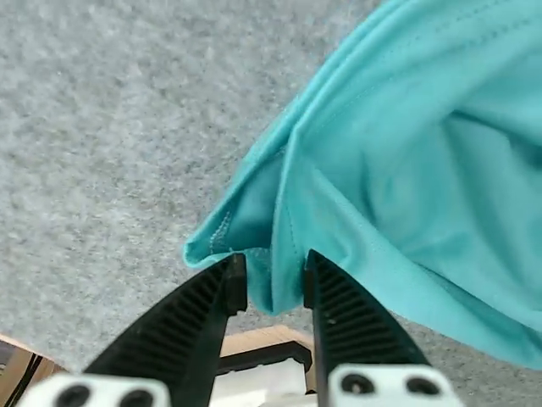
How far back from pixel (182, 338) is pixel (318, 35) along the optical axis? Report lengths in cm. A rough figure will do.
Answer:
about 2 centimetres
how far between pixel (113, 111) and pixel (251, 198)
Report lengths in cm. A rough figure will do.
Answer:
about 5 centimetres
How far away from the viewer does pixel (113, 111) sit? Report lengths in cm. A rough figure will do.
Answer:
about 12 centimetres
